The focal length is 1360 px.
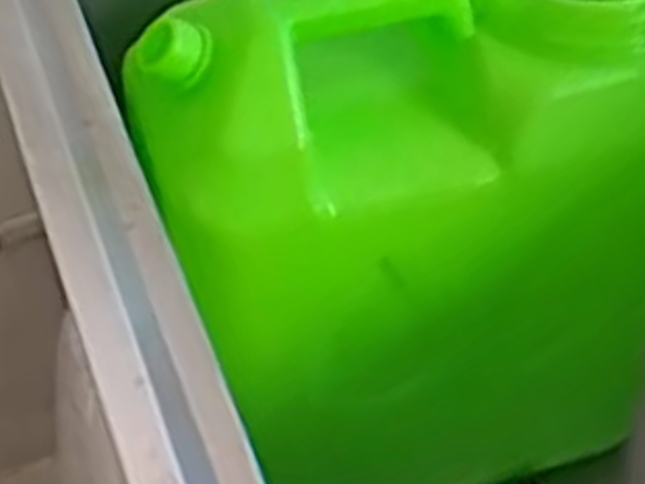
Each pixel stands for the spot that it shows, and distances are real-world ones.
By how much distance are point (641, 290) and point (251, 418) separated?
0.841ft

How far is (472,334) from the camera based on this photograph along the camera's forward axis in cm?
82.5

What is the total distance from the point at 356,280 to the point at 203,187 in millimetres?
113

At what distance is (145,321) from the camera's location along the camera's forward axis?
0.608 m

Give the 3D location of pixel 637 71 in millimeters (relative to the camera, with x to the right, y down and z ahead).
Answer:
(170, -92, 732)

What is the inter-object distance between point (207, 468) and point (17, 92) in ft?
0.736

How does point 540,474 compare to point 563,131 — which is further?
point 540,474

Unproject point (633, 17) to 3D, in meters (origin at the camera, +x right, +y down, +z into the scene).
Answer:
(0.166, -0.119, 0.721)

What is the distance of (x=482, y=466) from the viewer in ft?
3.092

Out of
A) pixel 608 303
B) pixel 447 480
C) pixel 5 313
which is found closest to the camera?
pixel 608 303

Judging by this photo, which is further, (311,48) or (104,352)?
(311,48)

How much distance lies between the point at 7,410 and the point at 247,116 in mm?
705

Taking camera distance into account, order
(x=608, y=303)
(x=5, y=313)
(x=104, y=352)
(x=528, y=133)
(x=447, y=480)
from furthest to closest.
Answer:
(x=5, y=313) > (x=447, y=480) > (x=608, y=303) > (x=528, y=133) > (x=104, y=352)

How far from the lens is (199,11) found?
0.729m

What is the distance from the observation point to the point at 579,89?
0.725m

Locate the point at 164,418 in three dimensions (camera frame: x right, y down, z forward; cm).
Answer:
(-6.6, 7.3, 56.9)

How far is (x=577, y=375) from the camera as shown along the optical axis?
892 mm

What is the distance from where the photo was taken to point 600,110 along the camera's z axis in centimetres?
73.6

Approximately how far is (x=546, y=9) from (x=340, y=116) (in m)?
0.130

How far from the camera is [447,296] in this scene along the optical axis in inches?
31.27

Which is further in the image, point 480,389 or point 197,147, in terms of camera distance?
point 480,389

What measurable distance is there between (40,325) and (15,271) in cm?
8.7

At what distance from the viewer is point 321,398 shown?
0.829 metres
